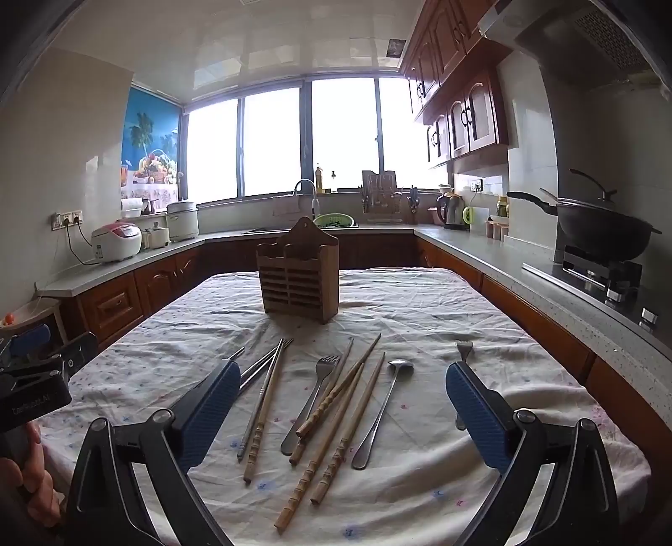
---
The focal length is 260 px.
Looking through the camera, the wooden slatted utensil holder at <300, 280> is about 456 mm away.
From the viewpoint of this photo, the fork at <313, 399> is 272 mm away.
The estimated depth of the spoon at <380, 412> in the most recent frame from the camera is 248 mm.
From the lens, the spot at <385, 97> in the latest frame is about 1923 mm away.
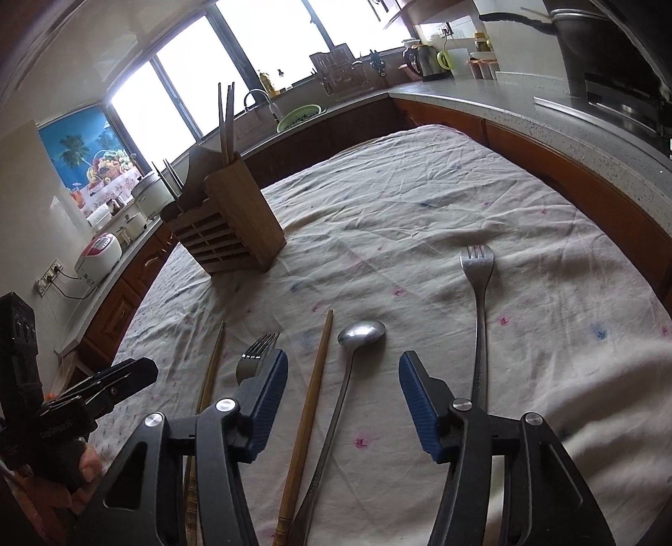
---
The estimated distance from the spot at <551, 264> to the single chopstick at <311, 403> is 209 mm.
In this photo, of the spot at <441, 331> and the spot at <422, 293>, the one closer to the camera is the spot at <441, 331>.
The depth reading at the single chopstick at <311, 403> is 165 mm.
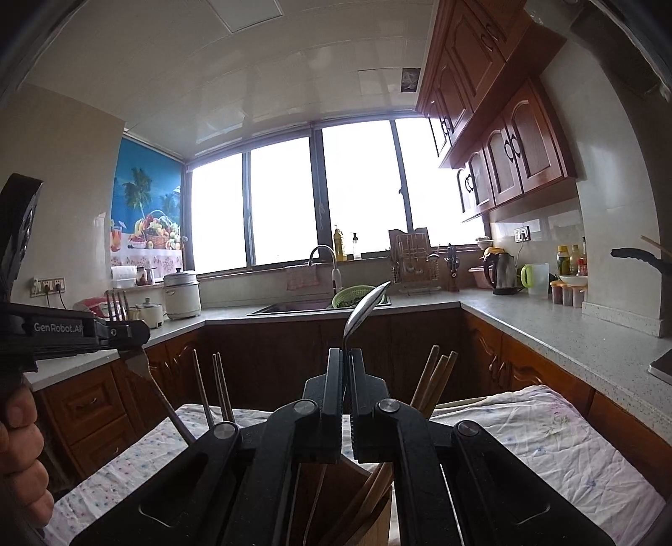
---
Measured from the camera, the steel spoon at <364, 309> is 125 mm away.
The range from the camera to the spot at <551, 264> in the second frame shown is 152 mm.
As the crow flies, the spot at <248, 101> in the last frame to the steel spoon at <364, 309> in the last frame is 2030 mm.
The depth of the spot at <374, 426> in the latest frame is 74 mm.
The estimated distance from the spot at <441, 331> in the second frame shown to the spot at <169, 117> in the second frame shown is 2621 mm.
